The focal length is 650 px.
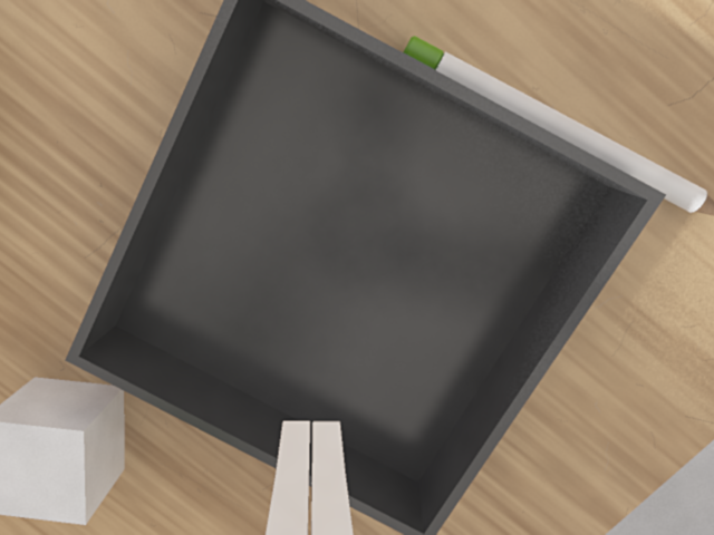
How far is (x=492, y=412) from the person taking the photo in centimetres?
25.5

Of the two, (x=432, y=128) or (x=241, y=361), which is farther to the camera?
(x=241, y=361)

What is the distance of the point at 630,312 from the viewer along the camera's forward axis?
0.275 metres

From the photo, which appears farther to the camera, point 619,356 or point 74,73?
point 619,356

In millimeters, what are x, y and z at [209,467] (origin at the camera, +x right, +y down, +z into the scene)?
(-69, 94, 298)

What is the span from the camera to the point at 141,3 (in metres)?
0.250

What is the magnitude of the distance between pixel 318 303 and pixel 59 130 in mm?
130

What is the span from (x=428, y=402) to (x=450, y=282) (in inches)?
2.15

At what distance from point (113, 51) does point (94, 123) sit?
1.18 inches

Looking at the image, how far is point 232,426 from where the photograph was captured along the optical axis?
0.256 m

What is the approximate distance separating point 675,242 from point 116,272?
0.219m

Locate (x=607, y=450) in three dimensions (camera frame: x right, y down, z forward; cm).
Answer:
(10.9, 8.0, 29.0)

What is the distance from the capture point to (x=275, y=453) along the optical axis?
0.254m

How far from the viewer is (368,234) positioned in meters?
0.267

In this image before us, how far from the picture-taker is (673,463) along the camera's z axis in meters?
0.291

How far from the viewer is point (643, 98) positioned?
10.03 inches

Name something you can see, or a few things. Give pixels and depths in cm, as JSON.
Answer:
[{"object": "tray", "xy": [353, 259], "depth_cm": 26.9}, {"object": "cube", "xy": [54, 449], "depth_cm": 25.1}, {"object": "pen", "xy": [567, 128], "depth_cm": 24.9}]
